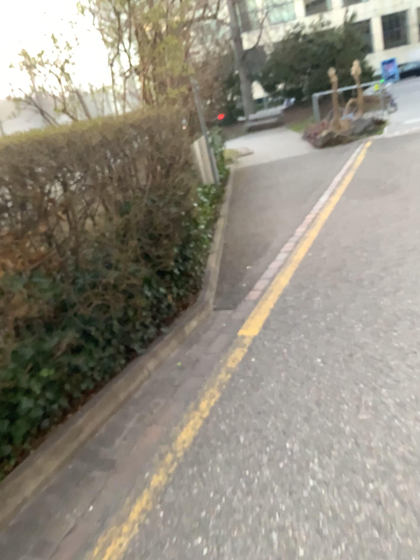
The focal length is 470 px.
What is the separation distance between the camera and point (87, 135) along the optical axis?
240 centimetres

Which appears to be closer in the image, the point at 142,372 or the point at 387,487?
the point at 387,487

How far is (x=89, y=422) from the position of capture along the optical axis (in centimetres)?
239

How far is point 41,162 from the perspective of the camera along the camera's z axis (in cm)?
216

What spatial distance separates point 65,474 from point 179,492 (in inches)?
23.4

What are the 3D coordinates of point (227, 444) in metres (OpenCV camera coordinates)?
(0.08, 0.77, 2.13)

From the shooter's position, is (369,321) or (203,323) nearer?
(369,321)

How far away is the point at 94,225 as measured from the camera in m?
2.44

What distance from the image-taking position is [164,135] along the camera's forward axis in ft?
10.3

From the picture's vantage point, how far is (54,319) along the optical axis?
2.28 metres

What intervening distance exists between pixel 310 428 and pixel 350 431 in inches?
6.7

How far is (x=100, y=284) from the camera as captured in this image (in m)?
2.61

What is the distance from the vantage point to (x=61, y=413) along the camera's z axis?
2379 mm

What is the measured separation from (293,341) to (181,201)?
4.26ft

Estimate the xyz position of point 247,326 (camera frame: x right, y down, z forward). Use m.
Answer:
(0.26, 0.36, 3.23)

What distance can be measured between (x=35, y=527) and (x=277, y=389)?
1259 millimetres

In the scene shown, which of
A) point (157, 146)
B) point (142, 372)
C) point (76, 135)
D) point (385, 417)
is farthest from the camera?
point (157, 146)

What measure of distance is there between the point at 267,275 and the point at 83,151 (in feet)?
6.98

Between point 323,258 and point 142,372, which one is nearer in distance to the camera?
point 142,372

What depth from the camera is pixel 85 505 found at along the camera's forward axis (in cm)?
198

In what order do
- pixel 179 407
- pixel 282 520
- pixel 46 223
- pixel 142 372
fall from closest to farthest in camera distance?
pixel 282 520 < pixel 46 223 < pixel 179 407 < pixel 142 372

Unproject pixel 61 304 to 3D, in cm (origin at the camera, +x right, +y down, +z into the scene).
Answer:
(-72, 15, 231)

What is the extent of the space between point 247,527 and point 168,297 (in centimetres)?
179
